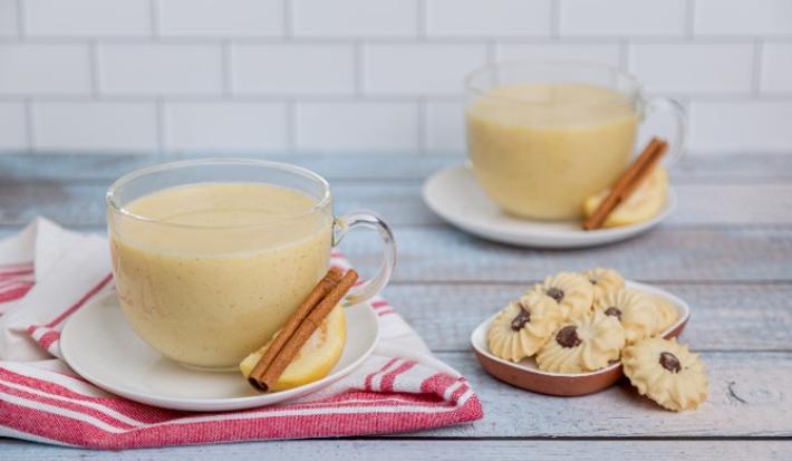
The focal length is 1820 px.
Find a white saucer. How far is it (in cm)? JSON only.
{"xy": [172, 381], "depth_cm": 88.9}
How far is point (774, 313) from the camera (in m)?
1.00
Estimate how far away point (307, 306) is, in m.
0.88
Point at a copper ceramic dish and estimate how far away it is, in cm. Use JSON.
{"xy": [562, 380], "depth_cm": 88.7}
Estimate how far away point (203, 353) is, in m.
0.88
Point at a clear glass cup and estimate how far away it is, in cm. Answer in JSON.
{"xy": [224, 259], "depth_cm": 85.5}
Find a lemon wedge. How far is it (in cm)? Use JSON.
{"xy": [309, 354], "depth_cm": 87.4}
